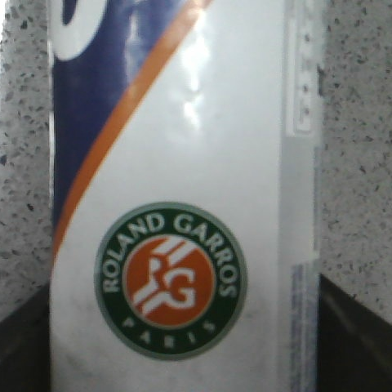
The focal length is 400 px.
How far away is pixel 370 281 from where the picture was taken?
19.0 cm

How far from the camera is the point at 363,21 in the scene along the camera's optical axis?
180mm

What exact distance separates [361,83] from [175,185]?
0.143 metres

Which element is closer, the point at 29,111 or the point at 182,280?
the point at 182,280

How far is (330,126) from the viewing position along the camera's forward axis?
17.8cm

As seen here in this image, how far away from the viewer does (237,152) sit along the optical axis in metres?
0.070

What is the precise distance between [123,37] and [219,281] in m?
0.046

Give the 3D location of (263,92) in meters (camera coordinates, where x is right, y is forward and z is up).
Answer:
(0.012, 0.069, 0.018)

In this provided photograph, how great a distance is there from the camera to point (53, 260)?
0.075m

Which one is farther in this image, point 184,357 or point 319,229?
point 319,229

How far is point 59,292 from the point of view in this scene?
7.4 cm

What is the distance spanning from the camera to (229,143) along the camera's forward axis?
2.76 inches

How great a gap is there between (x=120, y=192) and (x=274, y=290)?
0.111 ft

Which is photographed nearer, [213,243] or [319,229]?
[213,243]

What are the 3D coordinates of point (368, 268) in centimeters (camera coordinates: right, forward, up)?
(7.8, 18.9, -3.3)

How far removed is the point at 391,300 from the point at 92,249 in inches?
6.64

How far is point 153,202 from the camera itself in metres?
0.071
